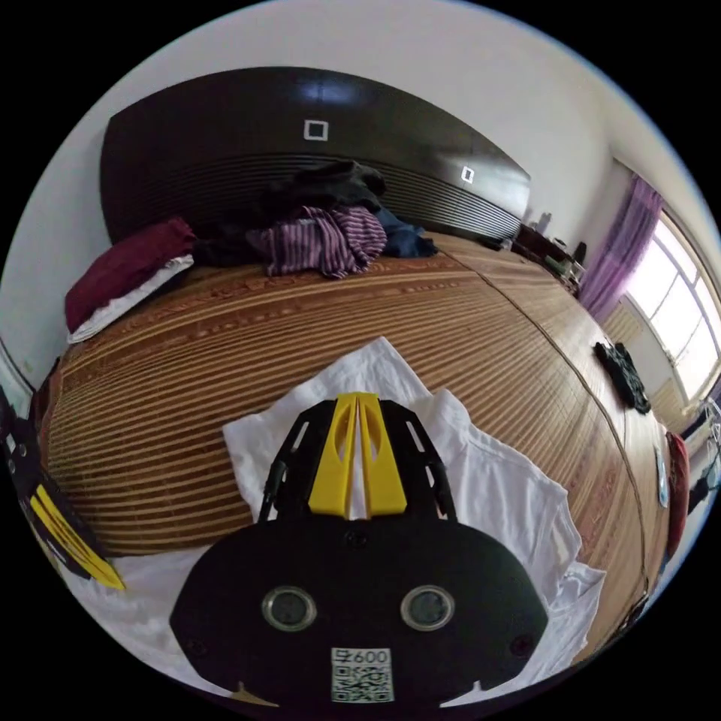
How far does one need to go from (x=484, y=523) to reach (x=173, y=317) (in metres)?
0.599

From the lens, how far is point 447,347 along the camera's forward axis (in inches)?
14.32

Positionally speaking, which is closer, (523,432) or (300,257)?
(523,432)

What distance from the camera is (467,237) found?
1.141m

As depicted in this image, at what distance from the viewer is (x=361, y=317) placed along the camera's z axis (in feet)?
1.225

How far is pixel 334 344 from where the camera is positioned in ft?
1.070

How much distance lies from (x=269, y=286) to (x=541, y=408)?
23.20 inches

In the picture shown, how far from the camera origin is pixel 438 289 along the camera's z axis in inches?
19.03

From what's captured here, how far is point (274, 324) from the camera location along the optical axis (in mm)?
334

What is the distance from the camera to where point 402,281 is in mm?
472

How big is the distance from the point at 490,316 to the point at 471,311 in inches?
2.31

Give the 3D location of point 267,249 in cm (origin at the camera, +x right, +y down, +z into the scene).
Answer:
(-20.2, -27.2, 41.1)

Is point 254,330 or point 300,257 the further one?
point 300,257

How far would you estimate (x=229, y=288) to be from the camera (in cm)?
37.6

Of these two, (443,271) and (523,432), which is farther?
(443,271)

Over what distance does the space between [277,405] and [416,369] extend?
0.210 metres

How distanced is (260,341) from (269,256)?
238 millimetres

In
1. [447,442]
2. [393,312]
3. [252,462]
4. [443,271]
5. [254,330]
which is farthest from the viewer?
[443,271]

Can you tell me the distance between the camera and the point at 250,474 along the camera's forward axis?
186 millimetres

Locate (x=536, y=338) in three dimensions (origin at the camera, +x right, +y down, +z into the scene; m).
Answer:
(0.485, -0.085, 0.446)

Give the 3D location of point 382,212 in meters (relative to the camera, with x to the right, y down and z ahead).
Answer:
(0.101, -0.608, 0.687)

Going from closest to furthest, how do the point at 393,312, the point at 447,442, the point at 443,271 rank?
the point at 447,442 < the point at 393,312 < the point at 443,271

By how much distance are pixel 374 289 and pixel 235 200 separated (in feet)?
2.182
